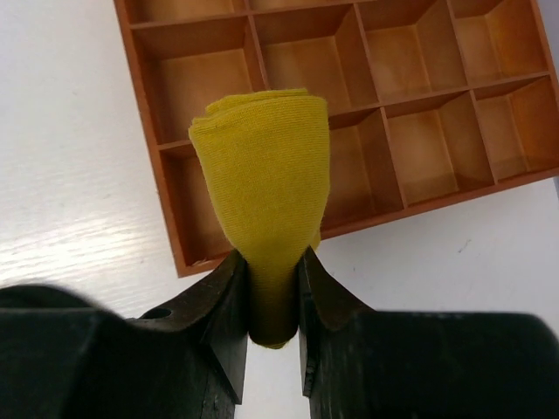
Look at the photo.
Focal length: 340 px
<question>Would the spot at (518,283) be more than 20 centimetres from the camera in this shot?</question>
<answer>Yep</answer>
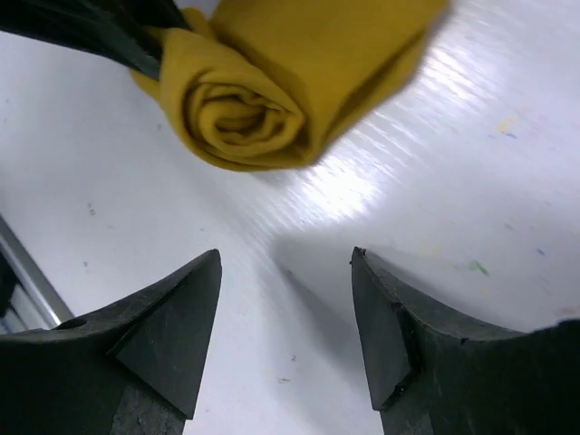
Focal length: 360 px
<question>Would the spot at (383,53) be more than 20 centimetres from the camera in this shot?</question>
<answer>Nope</answer>
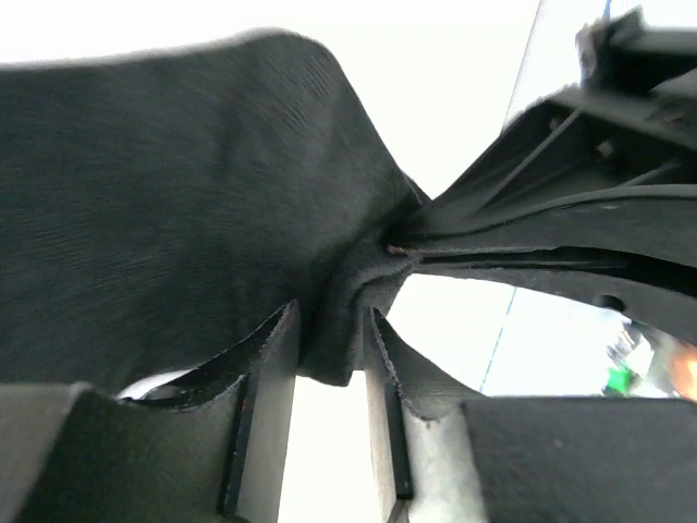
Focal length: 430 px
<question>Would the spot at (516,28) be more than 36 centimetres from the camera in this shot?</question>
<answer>Nope</answer>
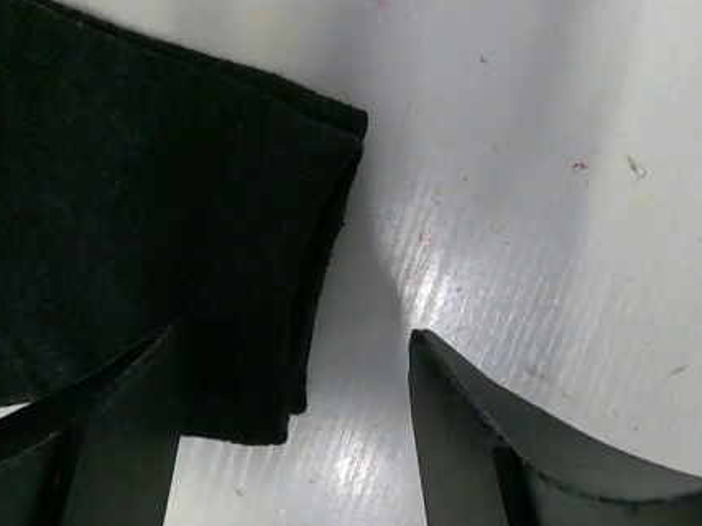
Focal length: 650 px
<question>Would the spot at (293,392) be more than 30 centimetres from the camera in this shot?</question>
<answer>Nope</answer>
